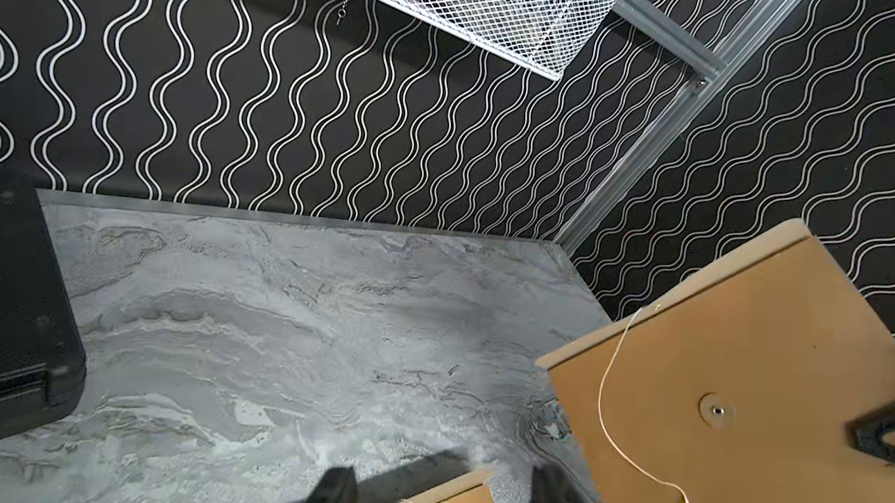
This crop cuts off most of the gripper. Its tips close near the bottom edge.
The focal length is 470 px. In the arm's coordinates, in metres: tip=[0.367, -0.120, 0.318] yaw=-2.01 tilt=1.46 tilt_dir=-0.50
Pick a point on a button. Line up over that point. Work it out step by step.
Button: pixel (715, 410)
Where the gripper would land: below the image
Offset right in the image ~ 0.287 m
Offset up in the image ~ 0.176 m
Image right, in the arm's axes = (cos(yaw), sin(yaw)) = (cos(-2.01), sin(-2.01)) = (-0.425, -0.905)
Image up, in the arm's axes = (-sin(yaw), cos(yaw)) = (0.905, -0.425)
Move = offset right * image right + offset up * image up = 0.287 * (-0.425, -0.905) + 0.176 * (0.905, -0.425) = (0.037, -0.335) m
Target = tip + move = (0.367, -0.120) + (0.037, -0.335) = (0.404, -0.455) m
Distance to move = sqrt(0.037**2 + (-0.335)**2) = 0.337 m
Lined up before moving (within 0.02 m)? 0.337 >= 0.02, so no
